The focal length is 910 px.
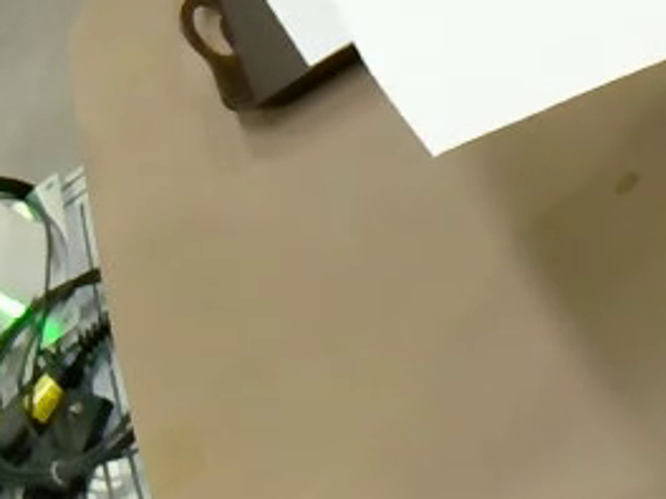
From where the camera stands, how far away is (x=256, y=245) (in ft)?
2.077

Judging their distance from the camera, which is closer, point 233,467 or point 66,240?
point 233,467

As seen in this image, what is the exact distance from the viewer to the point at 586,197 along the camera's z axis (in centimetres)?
52.1

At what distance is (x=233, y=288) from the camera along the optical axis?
622mm

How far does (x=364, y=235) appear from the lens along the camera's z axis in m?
0.589

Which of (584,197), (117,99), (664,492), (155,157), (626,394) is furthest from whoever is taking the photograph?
(117,99)

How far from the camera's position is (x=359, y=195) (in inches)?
23.99

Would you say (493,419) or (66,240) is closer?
(493,419)

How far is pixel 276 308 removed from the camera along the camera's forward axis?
59.4 centimetres

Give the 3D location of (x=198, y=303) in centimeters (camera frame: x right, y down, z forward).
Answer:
(-9.4, 3.6, 63.0)

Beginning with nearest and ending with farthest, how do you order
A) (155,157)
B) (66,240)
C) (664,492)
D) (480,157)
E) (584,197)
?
(664,492)
(584,197)
(480,157)
(155,157)
(66,240)

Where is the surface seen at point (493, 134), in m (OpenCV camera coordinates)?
(0.102, -0.075, 0.581)

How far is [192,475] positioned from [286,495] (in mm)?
74

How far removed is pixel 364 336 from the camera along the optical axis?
0.547 meters

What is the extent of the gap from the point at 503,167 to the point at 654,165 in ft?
0.318

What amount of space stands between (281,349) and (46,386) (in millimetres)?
370

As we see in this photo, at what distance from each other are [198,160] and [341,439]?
0.944ft

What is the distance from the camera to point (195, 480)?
0.555m

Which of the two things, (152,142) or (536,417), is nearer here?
(536,417)

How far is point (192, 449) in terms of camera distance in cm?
56.8

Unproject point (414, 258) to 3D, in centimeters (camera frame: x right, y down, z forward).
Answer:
(5.0, 0.5, 56.1)

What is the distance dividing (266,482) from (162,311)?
0.558 feet

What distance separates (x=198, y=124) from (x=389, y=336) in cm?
29.1
